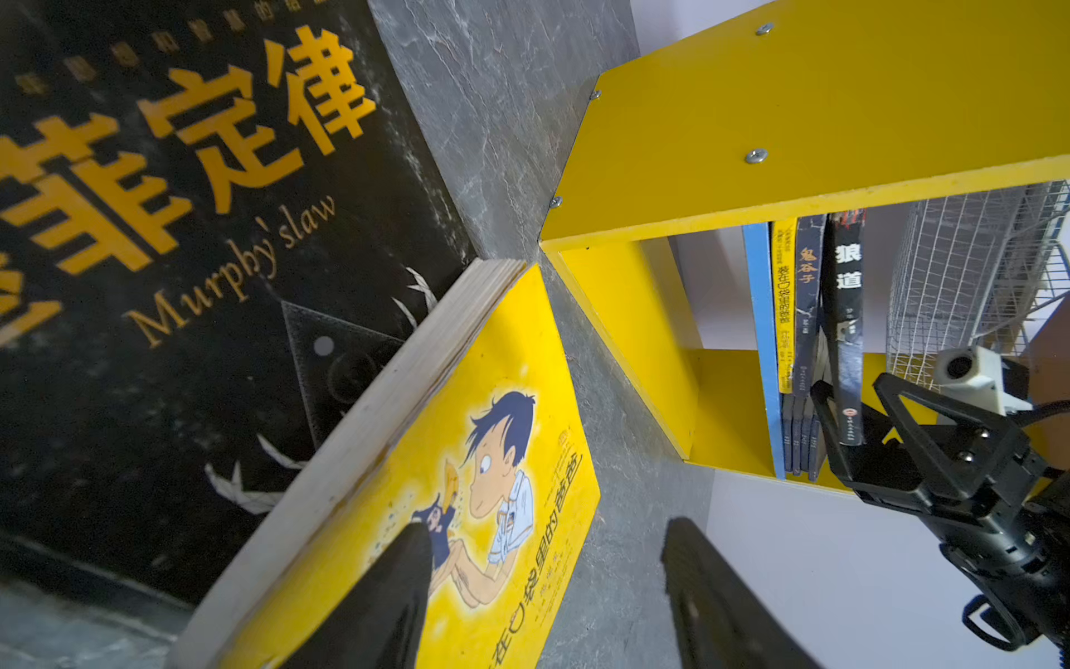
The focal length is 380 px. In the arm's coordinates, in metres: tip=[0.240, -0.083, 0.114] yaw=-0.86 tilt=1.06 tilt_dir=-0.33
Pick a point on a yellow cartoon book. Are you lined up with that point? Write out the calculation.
Yellow cartoon book: pixel (455, 451)
Spot straight below the gripper: (408, 499)
Offset right in the picture ≈ 0.021 m
Offset up in the picture ≈ 0.009 m
Picture right, in the arm's axes = (cos(yaw), sin(yaw)) = (cos(-0.86), sin(-0.86)) = (0.652, -0.758)
Picture up, in the arm's axes = (-sin(yaw), cos(yaw)) = (0.758, 0.652)
Move = offset right × picture right + offset up × picture up = 0.021 × (0.652, -0.758) + 0.009 × (0.758, 0.652) = (0.021, -0.010) m
Target = tip + move = (0.240, -0.083) + (0.021, -0.010) = (0.261, -0.093) m
Distance to move = √(0.021² + (-0.010)²) = 0.023 m
Lined up (within 0.02 m)? 0.023 ≥ 0.02, so no
